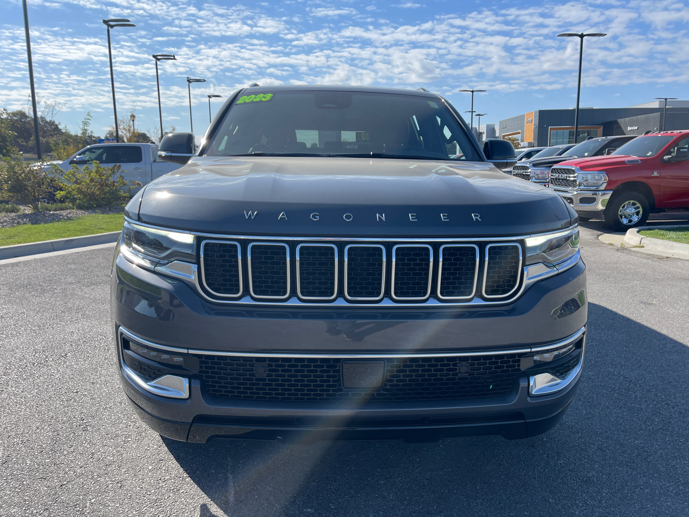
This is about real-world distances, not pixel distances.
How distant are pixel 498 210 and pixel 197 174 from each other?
1.43 metres

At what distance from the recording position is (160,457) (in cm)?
254

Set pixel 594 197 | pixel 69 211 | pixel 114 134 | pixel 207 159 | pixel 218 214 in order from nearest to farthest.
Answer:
pixel 218 214 < pixel 207 159 < pixel 594 197 < pixel 69 211 < pixel 114 134

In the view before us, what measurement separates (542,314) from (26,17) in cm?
2279

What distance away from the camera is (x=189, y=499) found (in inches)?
87.7

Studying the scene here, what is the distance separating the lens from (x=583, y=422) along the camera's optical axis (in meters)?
2.92

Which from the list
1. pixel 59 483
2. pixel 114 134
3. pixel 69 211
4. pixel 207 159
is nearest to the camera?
pixel 59 483

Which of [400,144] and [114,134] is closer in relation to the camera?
[400,144]

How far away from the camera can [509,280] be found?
2.04 m

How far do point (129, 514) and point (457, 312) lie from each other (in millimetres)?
1558

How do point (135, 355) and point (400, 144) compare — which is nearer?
point (135, 355)

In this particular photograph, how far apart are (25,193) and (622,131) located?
73.4 m

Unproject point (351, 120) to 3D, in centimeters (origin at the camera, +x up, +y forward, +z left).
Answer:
(92, 349, -4)

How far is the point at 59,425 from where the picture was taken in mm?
2854

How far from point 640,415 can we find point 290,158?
98.0 inches

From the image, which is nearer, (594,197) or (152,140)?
(594,197)

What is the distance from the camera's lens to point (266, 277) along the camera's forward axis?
1.95 m

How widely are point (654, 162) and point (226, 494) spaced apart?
11.0m

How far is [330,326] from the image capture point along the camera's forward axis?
74.7 inches

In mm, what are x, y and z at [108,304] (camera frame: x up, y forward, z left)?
(-456, 5176, 2346)

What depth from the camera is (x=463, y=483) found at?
7.79 feet

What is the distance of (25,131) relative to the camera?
2275 inches

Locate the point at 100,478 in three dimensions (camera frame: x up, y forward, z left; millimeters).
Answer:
(-1001, 2367, 1108)
